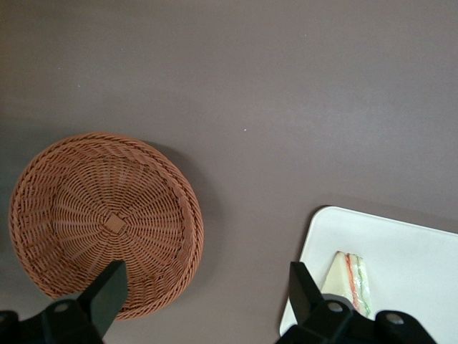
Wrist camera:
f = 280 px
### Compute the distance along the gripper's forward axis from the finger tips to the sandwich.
24.9 cm ahead.

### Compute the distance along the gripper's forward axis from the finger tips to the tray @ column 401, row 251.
28.3 cm ahead.

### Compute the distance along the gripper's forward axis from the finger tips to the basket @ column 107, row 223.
27.6 cm ahead.

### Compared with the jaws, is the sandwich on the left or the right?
Right, I think.

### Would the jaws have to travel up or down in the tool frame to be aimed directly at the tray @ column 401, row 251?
Go down.

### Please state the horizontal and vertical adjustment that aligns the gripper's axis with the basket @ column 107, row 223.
You'd move 18.5 cm left and 7.0 cm down.

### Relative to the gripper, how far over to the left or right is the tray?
30.0 cm right to line up with the tray.

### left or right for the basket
Should be left.

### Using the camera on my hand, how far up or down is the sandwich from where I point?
A correction of 16.1 cm down.

